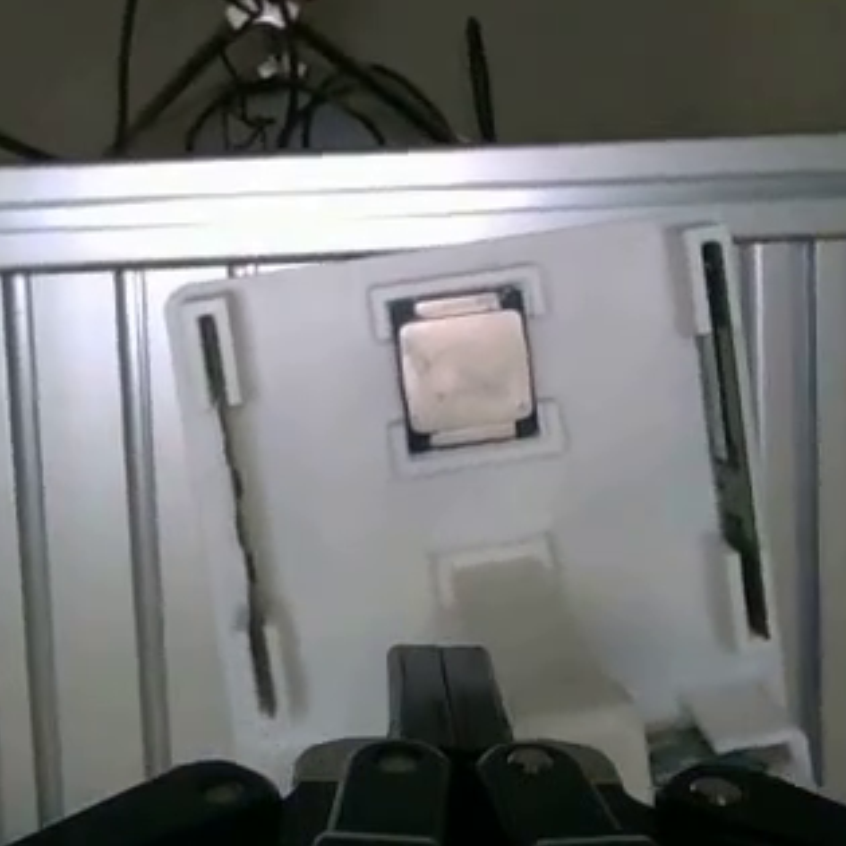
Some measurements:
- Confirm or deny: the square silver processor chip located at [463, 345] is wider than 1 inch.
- Yes.
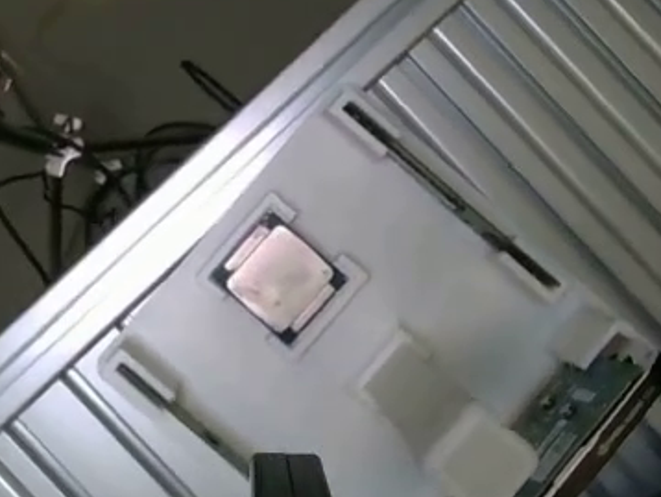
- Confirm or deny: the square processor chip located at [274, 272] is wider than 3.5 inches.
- No.
